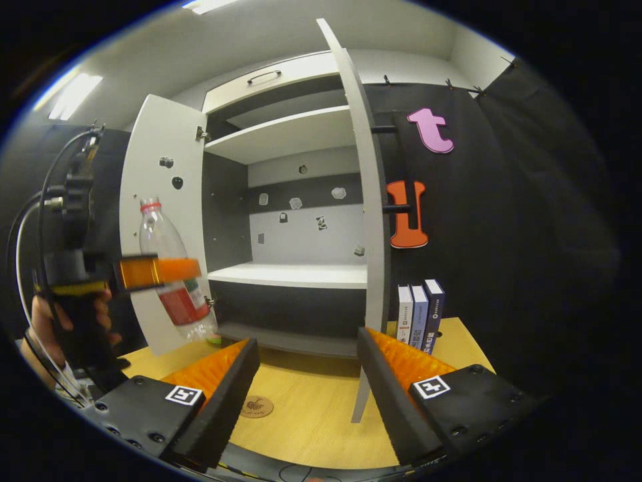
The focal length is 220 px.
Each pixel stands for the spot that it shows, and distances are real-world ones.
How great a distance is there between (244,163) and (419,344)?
91.3cm

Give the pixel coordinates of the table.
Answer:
(312, 409)

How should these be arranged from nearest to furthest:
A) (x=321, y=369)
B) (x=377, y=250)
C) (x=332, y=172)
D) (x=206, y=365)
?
(x=206, y=365) < (x=377, y=250) < (x=321, y=369) < (x=332, y=172)

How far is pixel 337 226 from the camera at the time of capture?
747 mm

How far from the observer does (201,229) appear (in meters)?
0.561

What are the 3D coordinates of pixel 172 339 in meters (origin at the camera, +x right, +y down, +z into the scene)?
(-0.383, 0.294, 0.402)

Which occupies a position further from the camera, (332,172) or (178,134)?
(332,172)

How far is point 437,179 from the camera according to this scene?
763 mm

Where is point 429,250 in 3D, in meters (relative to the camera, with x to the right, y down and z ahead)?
(0.446, 0.039, 0.797)

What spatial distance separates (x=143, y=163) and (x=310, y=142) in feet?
1.694

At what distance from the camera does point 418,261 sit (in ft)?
2.662

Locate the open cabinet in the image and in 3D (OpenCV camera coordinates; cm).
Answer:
(285, 274), at (-9.6, 10.6, 57.3)

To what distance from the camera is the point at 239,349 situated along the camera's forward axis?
0.386ft

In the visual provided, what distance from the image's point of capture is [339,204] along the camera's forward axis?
0.736 m

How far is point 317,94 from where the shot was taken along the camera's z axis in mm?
536

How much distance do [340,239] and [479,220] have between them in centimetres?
62.3

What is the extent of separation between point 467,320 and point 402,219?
62.4cm

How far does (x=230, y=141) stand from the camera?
0.543 metres

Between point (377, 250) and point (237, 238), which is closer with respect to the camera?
point (377, 250)
